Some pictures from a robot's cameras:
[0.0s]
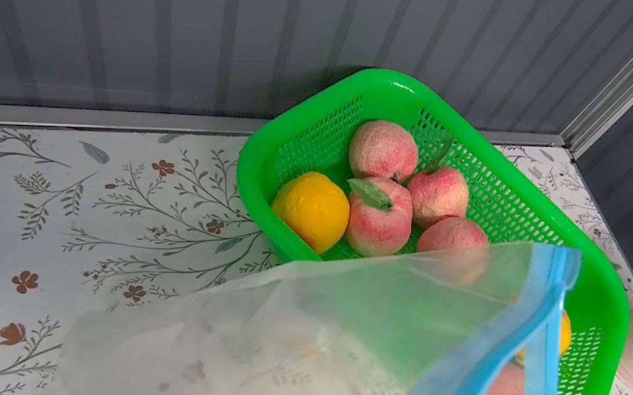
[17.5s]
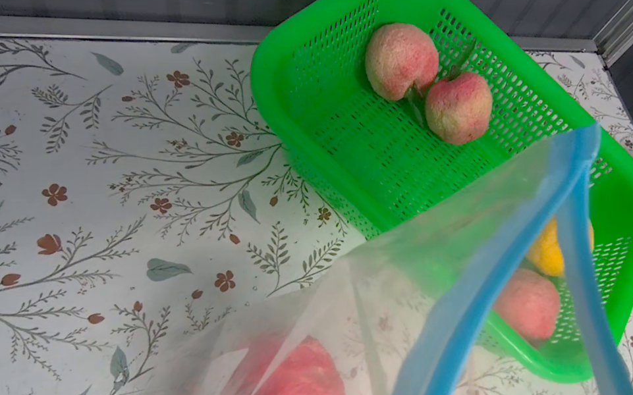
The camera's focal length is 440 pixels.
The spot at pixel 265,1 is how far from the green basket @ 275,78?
It's about 15.9 cm.
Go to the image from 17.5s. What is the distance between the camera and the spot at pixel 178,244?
I'd say 39.3 cm.
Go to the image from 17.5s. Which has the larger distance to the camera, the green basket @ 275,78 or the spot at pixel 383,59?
The spot at pixel 383,59 is the farther one.
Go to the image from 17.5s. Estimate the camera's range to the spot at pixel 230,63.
I'd say 48.6 cm.
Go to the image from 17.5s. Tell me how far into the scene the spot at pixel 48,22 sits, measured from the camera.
The depth is 46.3 cm.
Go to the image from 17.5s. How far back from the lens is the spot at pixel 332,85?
Looks like 47.1 cm.
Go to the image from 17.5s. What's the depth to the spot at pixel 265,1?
The camera is 49.8 cm from the spot at pixel 265,1.
